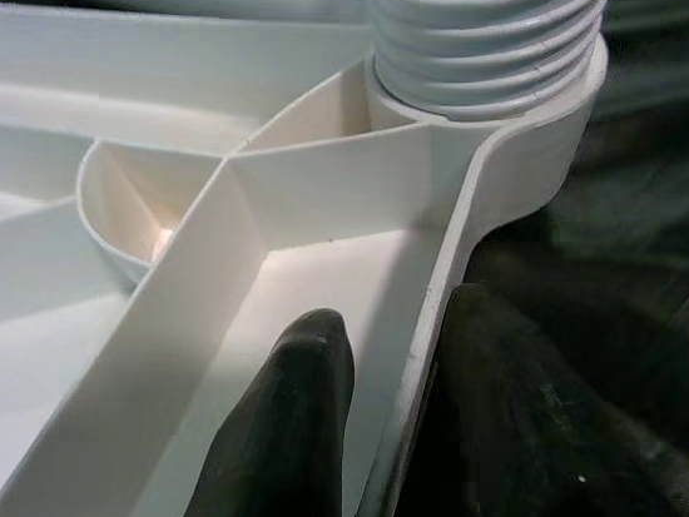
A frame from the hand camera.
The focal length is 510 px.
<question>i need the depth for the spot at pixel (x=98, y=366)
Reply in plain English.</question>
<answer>Maybe 0.09 metres.</answer>
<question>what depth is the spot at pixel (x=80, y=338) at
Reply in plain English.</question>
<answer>About 0.13 metres.</answer>
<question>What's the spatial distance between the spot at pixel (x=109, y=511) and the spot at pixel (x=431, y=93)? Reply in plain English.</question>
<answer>About 0.10 metres apart.</answer>
